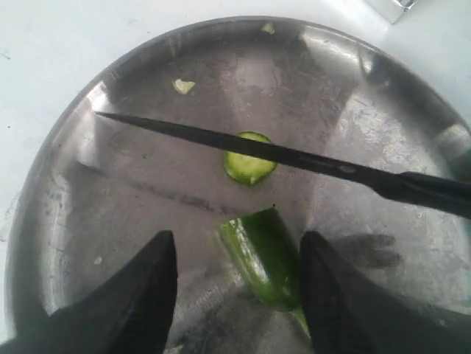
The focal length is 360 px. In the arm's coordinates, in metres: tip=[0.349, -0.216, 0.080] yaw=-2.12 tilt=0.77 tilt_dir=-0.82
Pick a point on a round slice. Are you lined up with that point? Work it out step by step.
Round slice: pixel (249, 159)
Where the gripper would land, going straight down: (207, 271)
Offset right in the image ≈ 0.017 m
Offset up in the image ≈ 0.054 m
Image right, in the arm's axes = (cos(yaw), sin(yaw)) = (cos(-2.12), sin(-2.12)) = (-0.522, -0.853)
Image up, in the arm's axes = (-sin(yaw), cos(yaw)) = (0.853, -0.522)
Move = offset right × image right + offset up × image up = 0.017 × (-0.522, -0.853) + 0.054 × (0.853, -0.522) = (0.037, -0.043) m
New position = tip + move = (0.349, -0.216) + (0.037, -0.043) = (0.386, -0.259) m
Distance to move = √(0.037² + (-0.043)²) = 0.057 m
Lined up (within 0.02 m)? 0.057 ≥ 0.02, so no
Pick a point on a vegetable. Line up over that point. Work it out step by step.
Vegetable: pixel (265, 254)
Where the gripper would land, going straight down: (207, 271)
Offset right in the image ≈ 0.019 m
Offset up in the image ≈ 0.005 m
Image right, in the arm's axes = (cos(yaw), sin(yaw)) = (cos(-2.12), sin(-2.12)) = (-0.522, -0.853)
Image up, in the arm's axes = (-sin(yaw), cos(yaw)) = (0.853, -0.522)
Move = offset right × image right + offset up × image up = 0.019 × (-0.522, -0.853) + 0.005 × (0.853, -0.522) = (-0.006, -0.019) m
New position = tip + move = (0.349, -0.216) + (-0.006, -0.019) = (0.343, -0.235) m
Distance to move = √((-0.006)² + (-0.019)²) = 0.01992 m
Lined up already (within 0.02 m)? 0.01992 < 0.02, so yes
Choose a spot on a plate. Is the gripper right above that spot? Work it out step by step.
Plate: pixel (73, 192)
Where the gripper would land, going straight down: (207, 271)
Offset right in the image ≈ -0.063 m
Offset up in the image ≈ 0.034 m
Image right, in the arm's axes = (cos(yaw), sin(yaw)) = (cos(-2.12), sin(-2.12)) = (-0.522, -0.853)
Image up, in the arm's axes = (-sin(yaw), cos(yaw)) = (0.853, -0.522)
Move = offset right × image right + offset up × image up = -0.063 × (-0.522, -0.853) + 0.034 × (0.853, -0.522) = (0.062, 0.036) m
New position = tip + move = (0.349, -0.216) + (0.062, 0.036) = (0.411, -0.180) m
Distance to move = √(0.062² + 0.036²) = 0.072 m
Lined up (within 0.02 m)? 0.072 ≥ 0.02, so no
